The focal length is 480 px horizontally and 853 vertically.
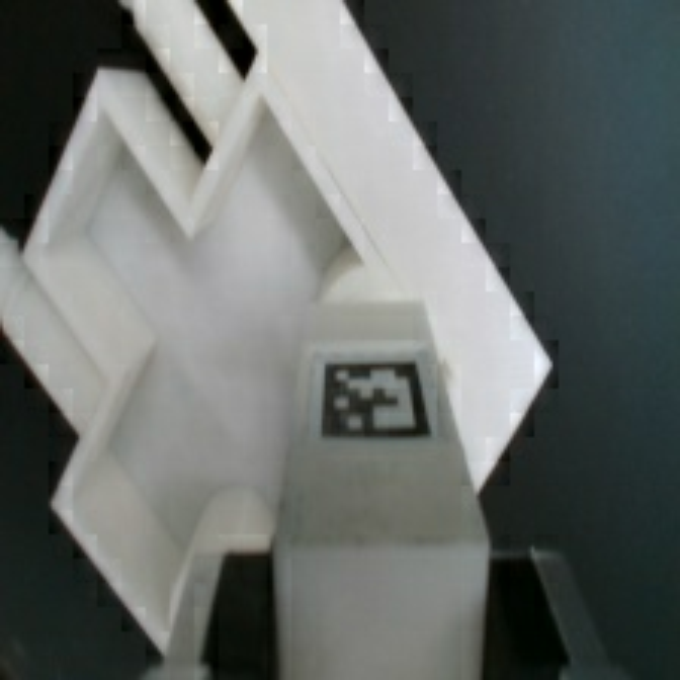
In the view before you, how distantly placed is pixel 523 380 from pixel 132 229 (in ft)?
0.423

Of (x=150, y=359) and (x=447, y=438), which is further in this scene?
(x=150, y=359)

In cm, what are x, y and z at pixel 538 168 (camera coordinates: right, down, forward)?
(6.4, -3.1, 15.9)

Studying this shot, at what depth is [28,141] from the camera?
0.525 feet

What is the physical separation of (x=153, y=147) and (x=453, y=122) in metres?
0.093

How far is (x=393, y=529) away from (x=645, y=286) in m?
0.137

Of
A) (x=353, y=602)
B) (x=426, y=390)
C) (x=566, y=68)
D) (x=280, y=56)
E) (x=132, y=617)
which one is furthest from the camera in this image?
(x=132, y=617)

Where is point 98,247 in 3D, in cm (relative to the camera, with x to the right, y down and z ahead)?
(-8.4, -1.7, 16.3)

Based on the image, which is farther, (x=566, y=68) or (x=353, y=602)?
(x=566, y=68)

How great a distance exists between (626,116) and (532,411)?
6.2 cm

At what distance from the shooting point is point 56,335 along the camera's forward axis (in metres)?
0.150

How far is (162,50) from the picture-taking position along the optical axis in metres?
0.141

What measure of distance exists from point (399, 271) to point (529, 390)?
0.141 ft

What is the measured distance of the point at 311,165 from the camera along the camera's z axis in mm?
132

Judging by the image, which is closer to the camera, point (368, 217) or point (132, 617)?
point (368, 217)

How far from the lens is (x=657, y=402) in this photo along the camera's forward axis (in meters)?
0.170

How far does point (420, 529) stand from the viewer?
0.069 m

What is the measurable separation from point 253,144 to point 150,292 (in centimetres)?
4.7

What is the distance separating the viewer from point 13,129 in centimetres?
15.9

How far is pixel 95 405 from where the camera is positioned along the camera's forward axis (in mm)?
153

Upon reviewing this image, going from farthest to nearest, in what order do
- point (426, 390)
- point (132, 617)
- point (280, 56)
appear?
point (132, 617) > point (280, 56) > point (426, 390)

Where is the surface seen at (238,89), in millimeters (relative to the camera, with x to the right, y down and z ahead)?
(-32, -41, 143)

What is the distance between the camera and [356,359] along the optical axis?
0.098 metres
